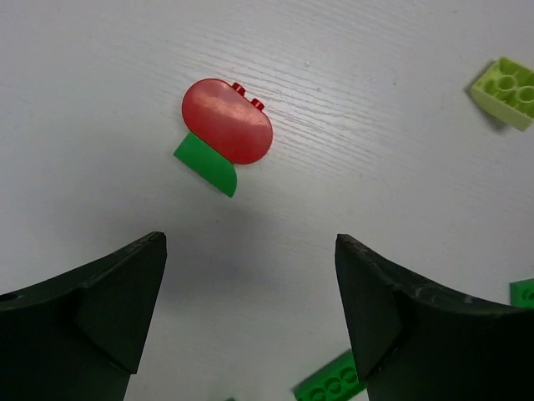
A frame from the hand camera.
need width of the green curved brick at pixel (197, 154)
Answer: 18mm
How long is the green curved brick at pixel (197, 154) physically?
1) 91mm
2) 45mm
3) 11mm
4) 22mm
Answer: 2) 45mm
